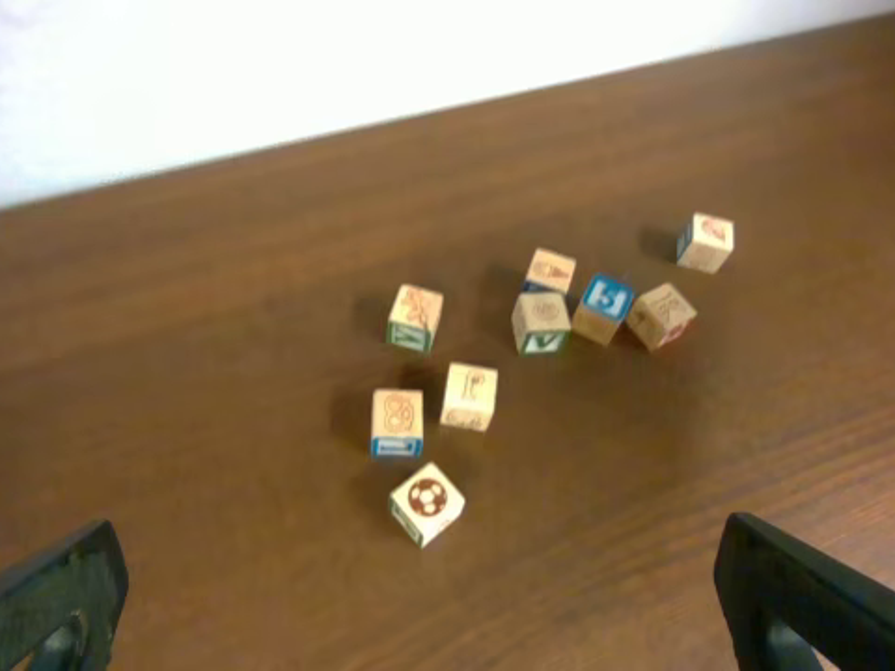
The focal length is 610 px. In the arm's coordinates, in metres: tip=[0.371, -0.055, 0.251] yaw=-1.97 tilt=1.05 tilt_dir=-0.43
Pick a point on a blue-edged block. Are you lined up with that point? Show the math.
Blue-edged block: at (606, 299)
Spot straight below the gripper: below the image
Error right in the image: about 0.136 m
Error up in the image: about 0.230 m
Image right, in the arm's axes = (cos(yaw), sin(yaw)) = (cos(-1.97), sin(-1.97)) = (-0.389, -0.921)
Image up, in the arm's axes = (-sin(yaw), cos(yaw)) = (0.921, -0.389)
Move = error right * image right + error up * image up = 0.136 * (-0.389, -0.921) + 0.230 * (0.921, -0.389) = (0.159, -0.215) m
New position = tip + move = (0.371, -0.055) + (0.159, -0.215) = (0.530, -0.270) m
Length of the move = sqrt(0.159^2 + (-0.215)^2) = 0.267 m
Lined up (within 0.02 m)? 0.267 >= 0.02, so no
